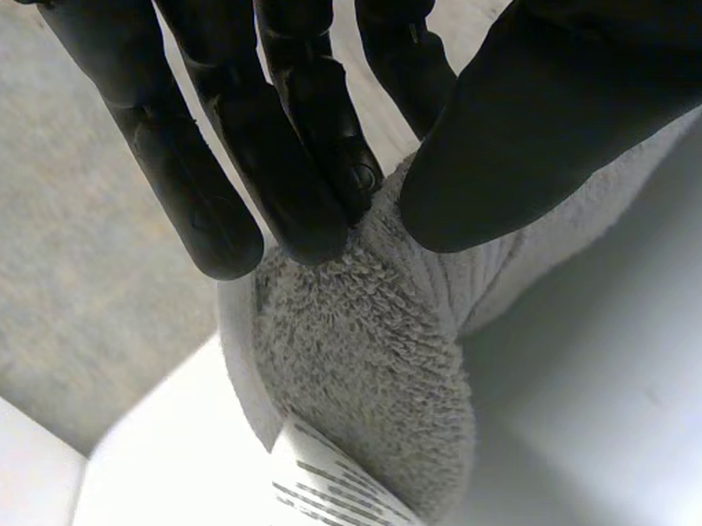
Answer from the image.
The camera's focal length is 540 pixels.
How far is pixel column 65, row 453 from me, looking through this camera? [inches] 24.9 inches
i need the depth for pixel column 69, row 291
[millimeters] 633 millimeters
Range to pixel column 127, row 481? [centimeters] 53.5 centimeters
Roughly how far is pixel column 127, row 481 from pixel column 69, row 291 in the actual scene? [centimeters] 23.2 centimeters
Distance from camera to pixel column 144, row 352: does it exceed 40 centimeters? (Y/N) Y
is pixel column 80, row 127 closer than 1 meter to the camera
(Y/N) Y
